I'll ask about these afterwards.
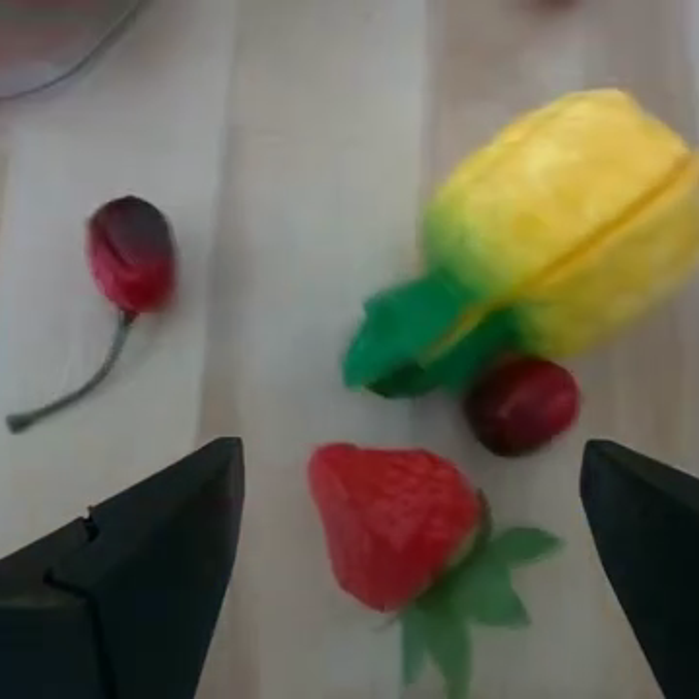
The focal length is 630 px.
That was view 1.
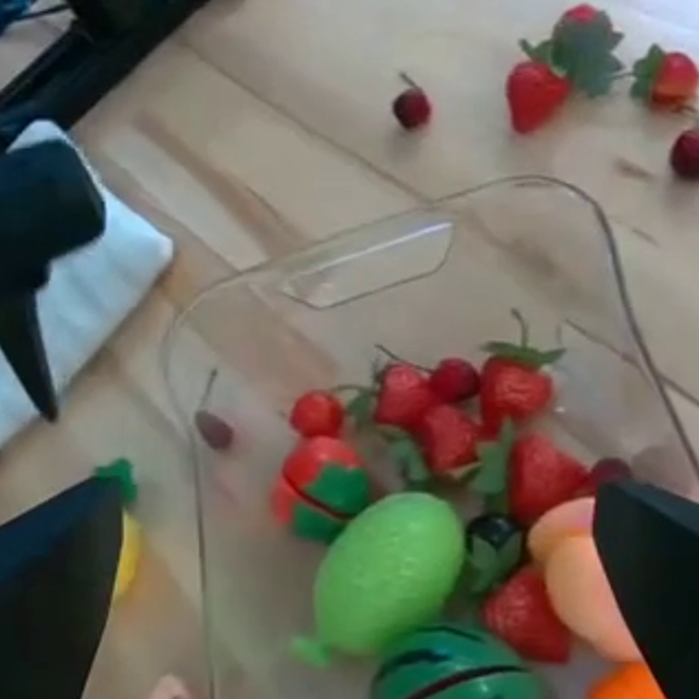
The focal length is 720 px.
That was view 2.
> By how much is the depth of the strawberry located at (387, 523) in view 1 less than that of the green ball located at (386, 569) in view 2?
15.9 cm.
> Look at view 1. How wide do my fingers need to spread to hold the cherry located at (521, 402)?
2.4 cm.
